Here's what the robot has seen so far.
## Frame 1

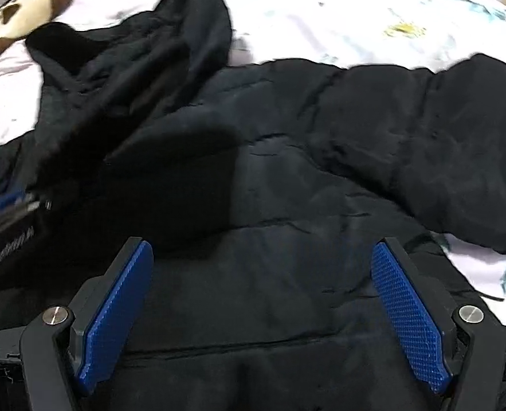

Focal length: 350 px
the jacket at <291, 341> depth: 172 millimetres
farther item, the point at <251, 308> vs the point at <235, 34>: The point at <235, 34>
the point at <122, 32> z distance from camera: 436 millimetres
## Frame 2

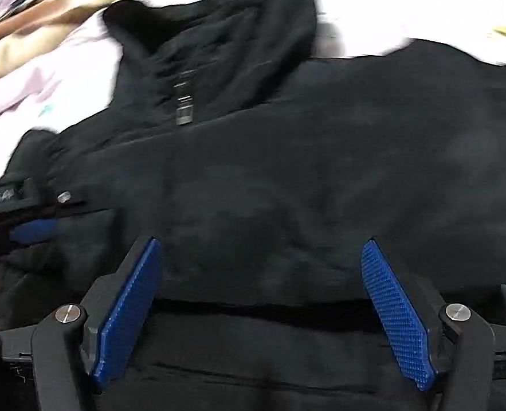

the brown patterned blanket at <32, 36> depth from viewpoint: 726 millimetres
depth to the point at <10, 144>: 517 millimetres
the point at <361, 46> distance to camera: 339 millimetres
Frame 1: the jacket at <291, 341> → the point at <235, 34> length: 415 millimetres
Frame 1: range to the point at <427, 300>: 83 millimetres
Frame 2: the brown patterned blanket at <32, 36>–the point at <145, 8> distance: 588 millimetres
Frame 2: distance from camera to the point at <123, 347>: 84 millimetres
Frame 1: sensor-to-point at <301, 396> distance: 152 millimetres
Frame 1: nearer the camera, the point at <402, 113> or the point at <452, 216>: The point at <452, 216>
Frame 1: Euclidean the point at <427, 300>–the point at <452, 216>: 133 millimetres
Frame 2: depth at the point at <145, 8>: 394 millimetres
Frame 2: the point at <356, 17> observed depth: 373 millimetres
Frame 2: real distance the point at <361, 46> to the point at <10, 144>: 590 millimetres
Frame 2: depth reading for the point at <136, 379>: 192 millimetres
